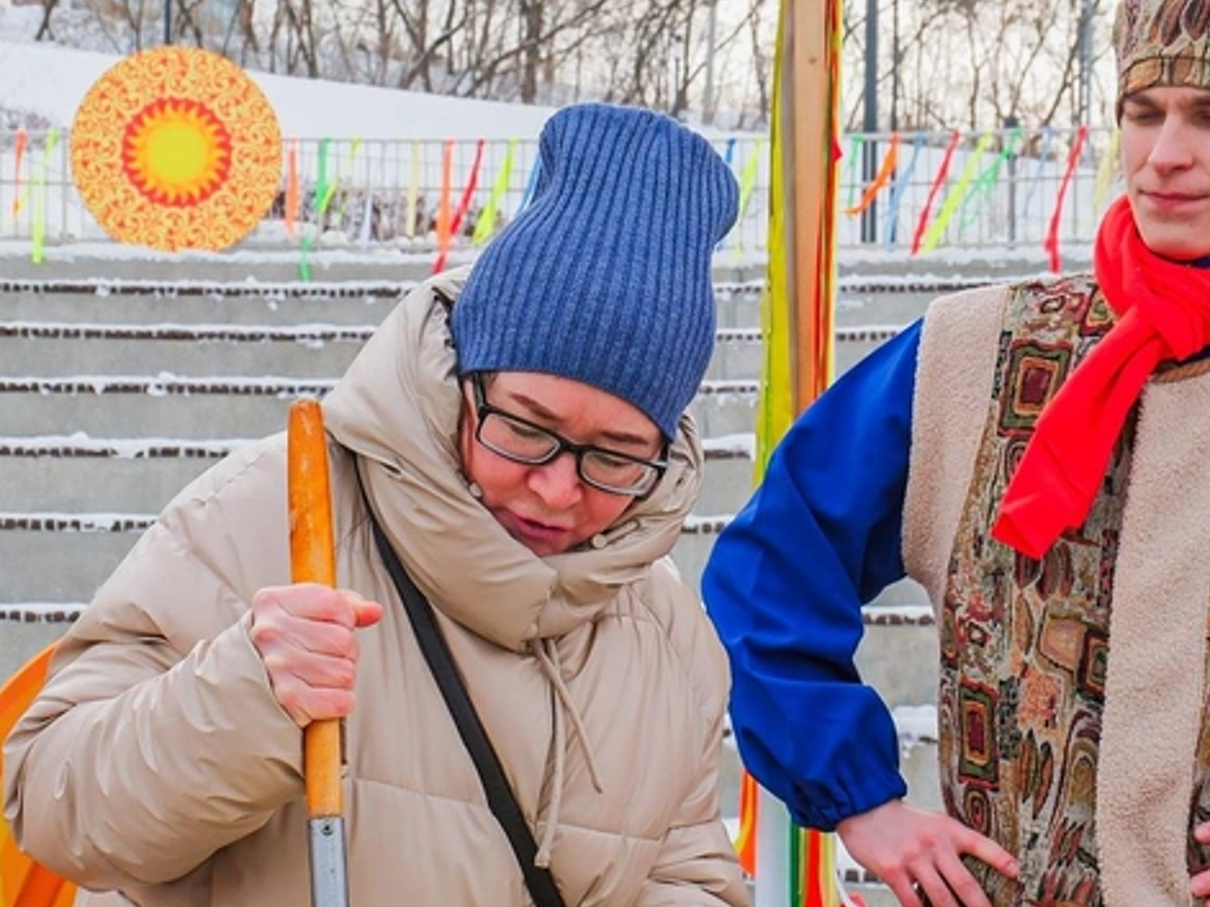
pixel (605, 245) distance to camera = 2.253 meters
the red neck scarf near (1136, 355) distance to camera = 2.429 meters
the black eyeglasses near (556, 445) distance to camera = 2.230 meters
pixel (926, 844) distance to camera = 2.516 meters
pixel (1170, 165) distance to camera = 2.433 meters
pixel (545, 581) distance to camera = 2.225 meters
